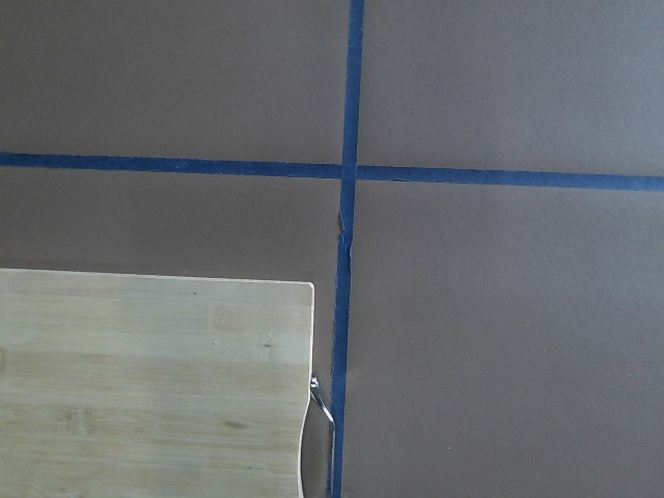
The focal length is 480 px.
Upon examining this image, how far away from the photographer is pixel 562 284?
1.107ft

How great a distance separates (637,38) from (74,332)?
443mm

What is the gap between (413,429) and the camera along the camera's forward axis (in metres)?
0.340

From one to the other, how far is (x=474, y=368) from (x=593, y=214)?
0.450 ft

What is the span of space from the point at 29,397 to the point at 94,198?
0.146 meters

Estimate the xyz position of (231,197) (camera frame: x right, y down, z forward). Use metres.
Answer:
(-0.073, -0.036, 0.343)

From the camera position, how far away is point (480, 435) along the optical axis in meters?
0.339

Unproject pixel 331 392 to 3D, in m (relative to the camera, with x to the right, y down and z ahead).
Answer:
(-0.001, 0.103, 0.340)

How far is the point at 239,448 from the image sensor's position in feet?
1.077

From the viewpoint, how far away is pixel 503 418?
0.339 m

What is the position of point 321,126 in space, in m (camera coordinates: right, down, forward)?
(-0.009, -0.086, 0.341)

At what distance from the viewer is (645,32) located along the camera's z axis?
334 mm

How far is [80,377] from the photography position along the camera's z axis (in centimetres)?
33.1

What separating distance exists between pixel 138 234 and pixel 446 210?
0.221m

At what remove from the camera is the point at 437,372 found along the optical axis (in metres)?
0.340

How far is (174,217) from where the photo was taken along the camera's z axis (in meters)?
0.344

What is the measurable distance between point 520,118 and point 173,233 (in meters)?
0.259

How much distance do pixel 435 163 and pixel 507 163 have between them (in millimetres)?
51
